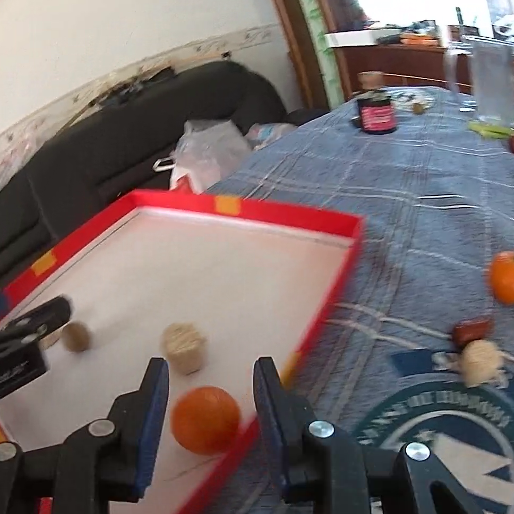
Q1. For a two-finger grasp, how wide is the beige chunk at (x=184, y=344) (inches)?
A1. 0.9 inches.

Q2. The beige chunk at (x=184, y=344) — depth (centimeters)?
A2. 17.3 centimeters.

